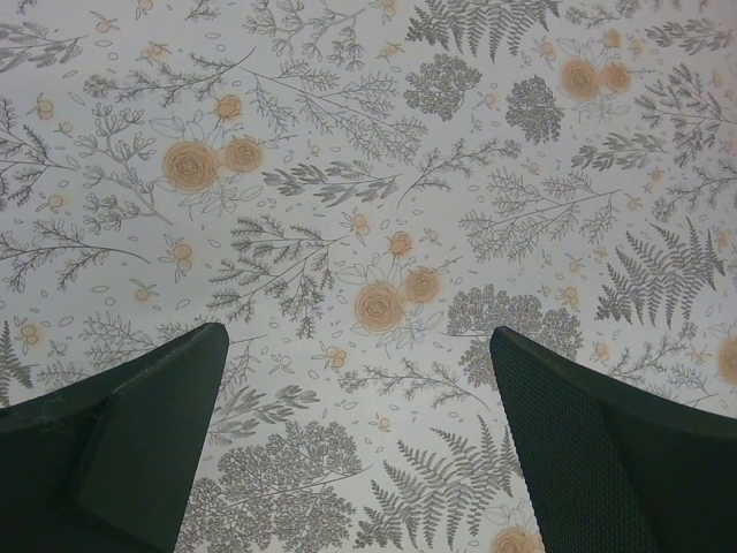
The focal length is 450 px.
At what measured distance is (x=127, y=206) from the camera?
1.087 feet

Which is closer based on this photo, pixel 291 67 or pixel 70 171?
pixel 70 171

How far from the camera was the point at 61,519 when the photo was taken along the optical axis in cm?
7.0

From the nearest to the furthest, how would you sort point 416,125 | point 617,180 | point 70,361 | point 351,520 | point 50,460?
point 50,460, point 70,361, point 351,520, point 416,125, point 617,180

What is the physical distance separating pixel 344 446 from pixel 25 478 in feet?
1.026

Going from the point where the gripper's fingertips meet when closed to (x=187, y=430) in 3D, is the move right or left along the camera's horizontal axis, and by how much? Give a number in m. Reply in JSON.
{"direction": "left", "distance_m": 0.044}

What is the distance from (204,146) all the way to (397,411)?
25.8 cm

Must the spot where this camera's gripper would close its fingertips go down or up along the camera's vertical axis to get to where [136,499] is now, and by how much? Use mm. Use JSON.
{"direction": "down", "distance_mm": 27}

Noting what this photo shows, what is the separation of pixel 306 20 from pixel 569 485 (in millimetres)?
386

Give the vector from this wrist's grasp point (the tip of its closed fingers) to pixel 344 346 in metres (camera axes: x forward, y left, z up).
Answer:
(0.210, 0.010, -0.034)

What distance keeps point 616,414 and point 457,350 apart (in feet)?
1.008

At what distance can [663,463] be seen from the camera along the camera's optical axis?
0.209 feet

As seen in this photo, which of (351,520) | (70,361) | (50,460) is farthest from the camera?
(351,520)

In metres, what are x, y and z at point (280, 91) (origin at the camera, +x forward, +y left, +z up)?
(0.360, 0.063, 0.151)

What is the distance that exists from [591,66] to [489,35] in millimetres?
106

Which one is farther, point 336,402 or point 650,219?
point 650,219

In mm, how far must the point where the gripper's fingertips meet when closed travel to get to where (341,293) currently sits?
212

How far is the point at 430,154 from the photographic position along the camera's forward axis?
38.3 centimetres

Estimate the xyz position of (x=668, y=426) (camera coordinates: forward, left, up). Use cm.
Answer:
(6.8, -4.7, -2.2)

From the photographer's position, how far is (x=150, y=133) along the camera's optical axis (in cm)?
33.7

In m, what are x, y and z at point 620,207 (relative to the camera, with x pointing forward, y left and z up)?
(0.421, -0.245, 0.068)

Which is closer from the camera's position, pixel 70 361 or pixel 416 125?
pixel 70 361

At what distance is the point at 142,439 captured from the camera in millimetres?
95

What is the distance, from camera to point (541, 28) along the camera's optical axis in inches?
16.29

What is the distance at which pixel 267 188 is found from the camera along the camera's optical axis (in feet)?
1.160

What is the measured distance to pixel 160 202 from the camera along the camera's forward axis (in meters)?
0.336

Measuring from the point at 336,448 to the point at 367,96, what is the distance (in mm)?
287
